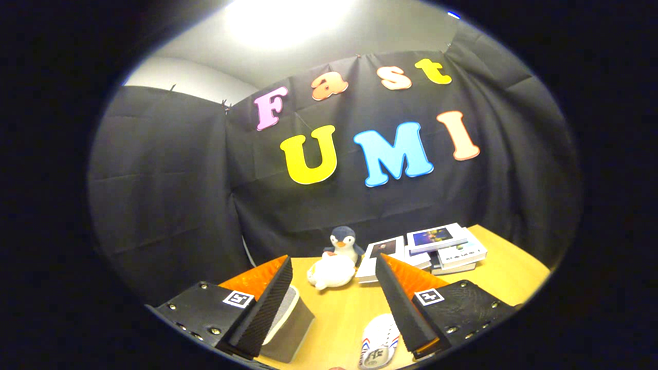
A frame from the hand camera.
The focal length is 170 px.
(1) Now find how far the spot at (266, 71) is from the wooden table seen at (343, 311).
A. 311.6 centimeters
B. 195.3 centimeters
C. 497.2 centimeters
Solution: A.
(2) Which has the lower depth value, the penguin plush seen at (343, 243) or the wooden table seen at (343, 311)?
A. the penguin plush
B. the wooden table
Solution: B.
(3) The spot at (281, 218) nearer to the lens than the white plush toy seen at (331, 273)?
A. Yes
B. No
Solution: B.
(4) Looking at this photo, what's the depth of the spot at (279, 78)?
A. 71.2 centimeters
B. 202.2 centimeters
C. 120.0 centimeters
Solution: B.
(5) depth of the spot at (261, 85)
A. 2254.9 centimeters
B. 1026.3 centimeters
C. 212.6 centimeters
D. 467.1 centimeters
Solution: C.
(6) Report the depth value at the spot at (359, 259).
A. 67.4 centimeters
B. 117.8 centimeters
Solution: A.
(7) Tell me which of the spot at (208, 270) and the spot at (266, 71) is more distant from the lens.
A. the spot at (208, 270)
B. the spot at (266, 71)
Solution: B.
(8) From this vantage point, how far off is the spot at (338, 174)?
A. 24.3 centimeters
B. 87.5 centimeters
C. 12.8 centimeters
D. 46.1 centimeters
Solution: B.
